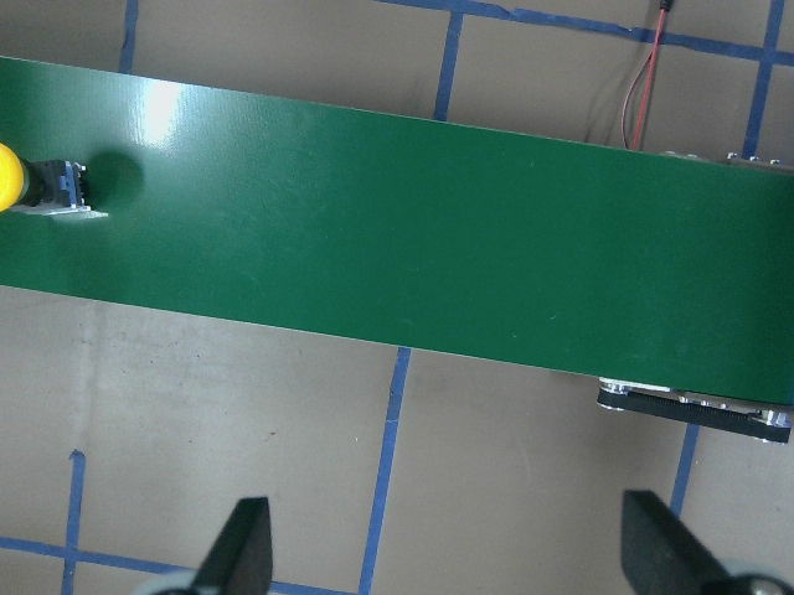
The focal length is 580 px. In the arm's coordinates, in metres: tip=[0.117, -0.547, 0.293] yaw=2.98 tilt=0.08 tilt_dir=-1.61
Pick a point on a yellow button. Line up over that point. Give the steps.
Yellow button: at (13, 172)
Where the gripper would land: (420, 358)
Offset right in the image ≈ -0.229 m
Offset up in the image ≈ 0.127 m
Image right, in the arm's axes = (cos(yaw), sin(yaw)) = (cos(2.98), sin(2.98)) = (-0.987, 0.161)
Image up, in the arm's axes = (-sin(yaw), cos(yaw)) = (-0.161, -0.987)
Move = offset right * image right + offset up * image up = -0.229 * (-0.987, 0.161) + 0.127 * (-0.161, -0.987) = (0.206, -0.162) m
Goal = tip + move = (0.117, -0.547) + (0.206, -0.162) = (0.323, -0.709) m
Distance to move = sqrt(0.206^2 + (-0.162)^2) = 0.262 m
Lined up already (within 0.02 m)? 0.262 >= 0.02, so no
